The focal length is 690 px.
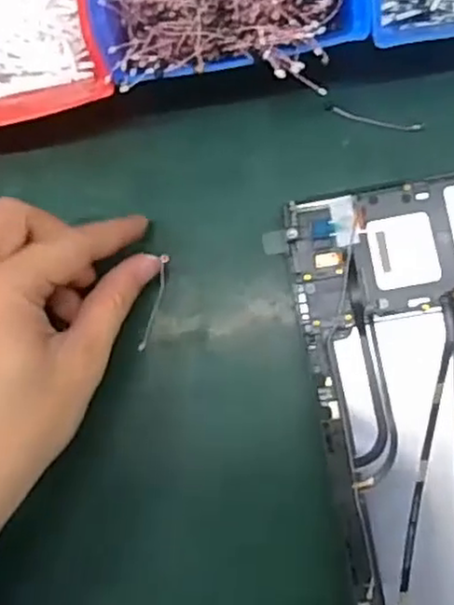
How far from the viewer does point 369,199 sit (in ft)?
1.021

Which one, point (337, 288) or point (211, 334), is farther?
point (211, 334)

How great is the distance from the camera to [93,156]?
1.134ft

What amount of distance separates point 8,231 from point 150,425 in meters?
0.112

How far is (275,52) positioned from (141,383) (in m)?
0.167

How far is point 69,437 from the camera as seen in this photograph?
0.943 ft

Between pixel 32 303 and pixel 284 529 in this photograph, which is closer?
pixel 32 303

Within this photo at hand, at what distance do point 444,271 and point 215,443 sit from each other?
134mm

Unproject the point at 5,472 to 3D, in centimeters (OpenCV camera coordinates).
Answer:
(-8.2, 6.2, 26.4)

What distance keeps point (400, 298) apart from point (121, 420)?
0.144m

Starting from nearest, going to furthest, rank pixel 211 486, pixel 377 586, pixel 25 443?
pixel 25 443, pixel 377 586, pixel 211 486

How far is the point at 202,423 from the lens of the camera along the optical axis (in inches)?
13.14

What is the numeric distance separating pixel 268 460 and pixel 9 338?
0.135m

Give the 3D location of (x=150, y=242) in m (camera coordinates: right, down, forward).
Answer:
(-0.038, -0.030, 0.344)

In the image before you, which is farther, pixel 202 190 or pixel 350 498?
pixel 202 190

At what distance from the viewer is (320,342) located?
30.7 cm

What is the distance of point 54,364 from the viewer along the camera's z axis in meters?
0.275

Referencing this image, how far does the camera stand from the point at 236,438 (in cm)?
33.1

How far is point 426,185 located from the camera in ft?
1.012

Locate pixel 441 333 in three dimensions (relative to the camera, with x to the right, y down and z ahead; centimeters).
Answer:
(9.5, 1.3, 30.2)

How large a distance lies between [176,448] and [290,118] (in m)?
0.173

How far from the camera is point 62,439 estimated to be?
0.284 metres

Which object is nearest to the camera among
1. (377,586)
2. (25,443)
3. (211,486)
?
(25,443)
